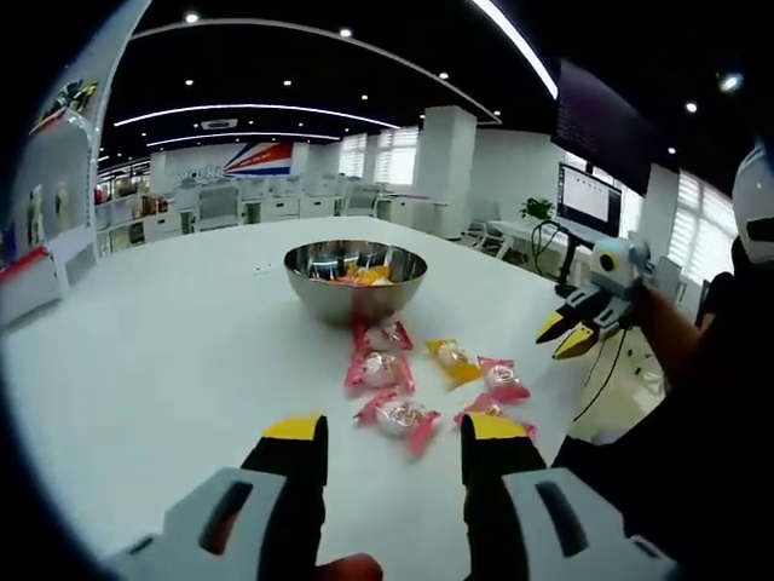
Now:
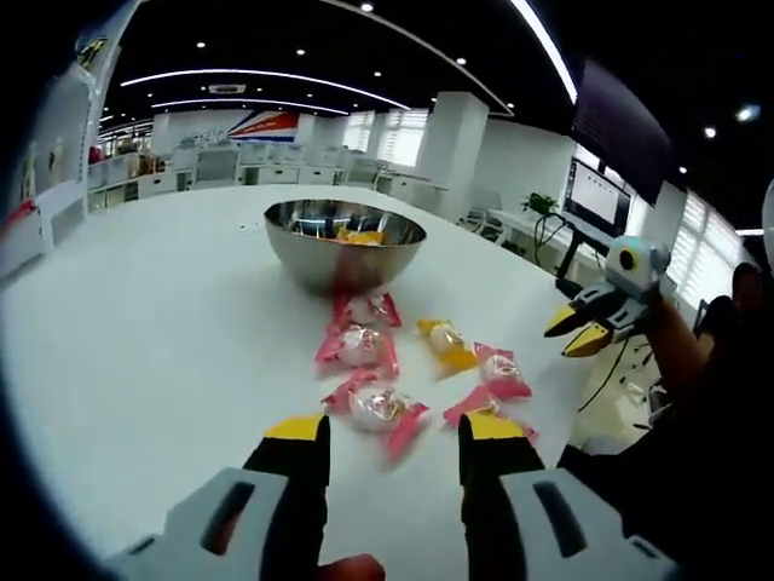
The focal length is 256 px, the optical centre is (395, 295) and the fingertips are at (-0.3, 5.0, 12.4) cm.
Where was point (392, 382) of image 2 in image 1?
[409, 396]
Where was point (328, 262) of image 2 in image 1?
[344, 300]
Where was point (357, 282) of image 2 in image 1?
[371, 316]
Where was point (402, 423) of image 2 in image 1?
[419, 428]
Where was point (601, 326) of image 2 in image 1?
[587, 327]
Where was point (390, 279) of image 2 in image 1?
[400, 307]
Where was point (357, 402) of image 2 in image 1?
[383, 414]
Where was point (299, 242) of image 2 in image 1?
[317, 286]
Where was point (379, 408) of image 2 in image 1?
[400, 417]
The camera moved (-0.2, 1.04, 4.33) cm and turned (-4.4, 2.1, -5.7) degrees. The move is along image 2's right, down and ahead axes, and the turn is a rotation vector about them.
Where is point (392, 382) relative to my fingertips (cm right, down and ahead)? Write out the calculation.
In image 1: (409, 396)
Lens distortion: small
With the camera's turn undone = (409, 396) rotated by (4.4, -2.1, 5.7) degrees = (391, 374)
Disparity in y = 374 − 382 = -8 px, too small to triangulate
Depth ≈ 20.9 cm
Right of the camera ≈ -0.3 cm
Down from the camera ≈ 7.4 cm
From the fingertips = (right, down, depth) − fingertips = (-0.3, 7.4, 20.9) − (-0.3, 5.0, 12.4) = (0.0, 2.4, 8.5) cm
Would the fingertips close on that exact spot? no
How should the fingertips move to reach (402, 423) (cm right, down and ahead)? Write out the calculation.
In image 1: (419, 428)
Lens distortion: too large to triangulate
Depth ≈ 15.5 cm
Right of the camera ≈ 0.4 cm
Down from the camera ≈ 8.5 cm
From the fingertips = (right, down, depth) − fingertips = (0.4, 8.5, 15.5) − (-0.3, 5.0, 12.4) = (0.7, 3.5, 3.1) cm
Would the fingertips close on that exact spot? no
